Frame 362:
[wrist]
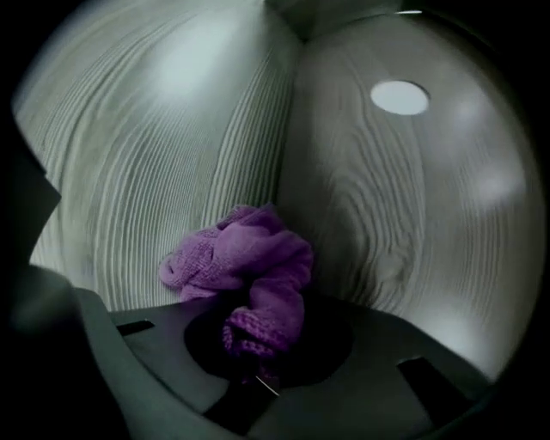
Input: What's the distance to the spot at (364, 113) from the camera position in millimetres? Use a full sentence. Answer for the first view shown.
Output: The camera is separated from the spot at (364, 113) by 76 mm.
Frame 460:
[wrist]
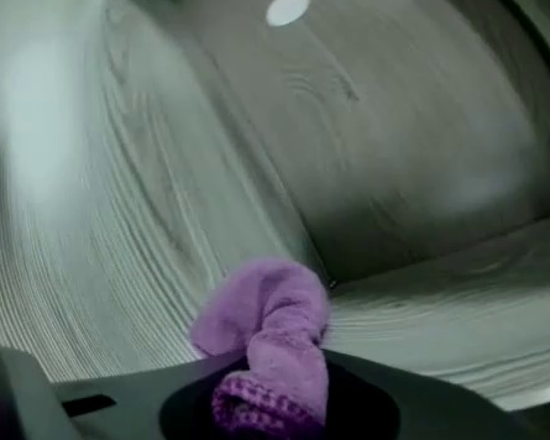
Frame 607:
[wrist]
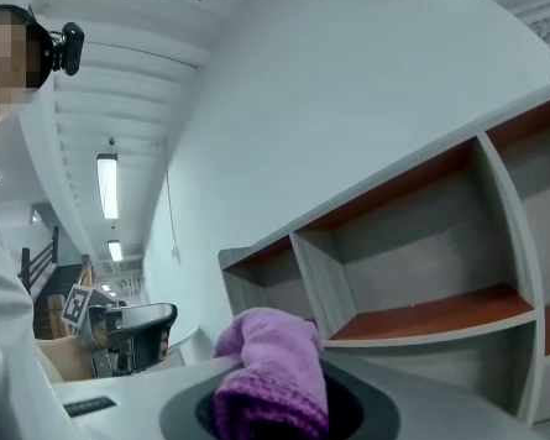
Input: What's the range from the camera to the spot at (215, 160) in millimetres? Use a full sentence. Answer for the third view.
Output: Looking through the camera, the spot at (215, 160) is about 890 mm away.
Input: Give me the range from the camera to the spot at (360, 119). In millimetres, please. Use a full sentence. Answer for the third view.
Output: The range from the camera to the spot at (360, 119) is 375 mm.
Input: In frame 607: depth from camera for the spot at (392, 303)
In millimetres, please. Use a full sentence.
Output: Looking through the camera, the spot at (392, 303) is about 305 mm away.
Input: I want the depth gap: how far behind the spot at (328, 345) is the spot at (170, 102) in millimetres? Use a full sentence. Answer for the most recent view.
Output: The spot at (170, 102) is more remote from the camera than the spot at (328, 345) by 1252 mm.
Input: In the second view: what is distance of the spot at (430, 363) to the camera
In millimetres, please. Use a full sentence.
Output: The spot at (430, 363) lies at roughly 59 mm from the camera.
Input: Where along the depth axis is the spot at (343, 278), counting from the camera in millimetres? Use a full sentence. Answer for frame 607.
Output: In camera coordinates, the spot at (343, 278) has a depth of 374 mm.
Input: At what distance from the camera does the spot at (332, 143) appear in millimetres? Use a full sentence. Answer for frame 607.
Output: From the lens, the spot at (332, 143) is about 429 mm away.
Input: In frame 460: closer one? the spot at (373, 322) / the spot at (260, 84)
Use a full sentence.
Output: Comparing the spot at (373, 322) and the spot at (260, 84), the smaller distance from the camera belongs to the spot at (373, 322).
